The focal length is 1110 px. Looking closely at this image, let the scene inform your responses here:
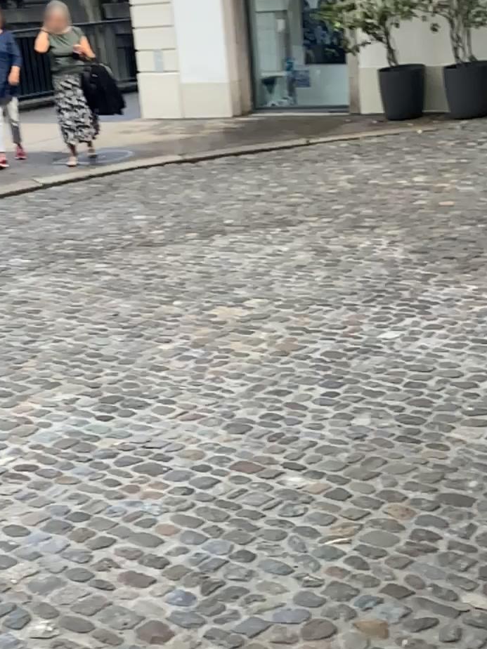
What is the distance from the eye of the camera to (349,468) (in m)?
3.74

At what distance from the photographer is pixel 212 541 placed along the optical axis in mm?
3328

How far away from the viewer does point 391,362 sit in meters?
4.77

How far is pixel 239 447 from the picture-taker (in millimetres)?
4038

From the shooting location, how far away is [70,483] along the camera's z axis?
3.89 m
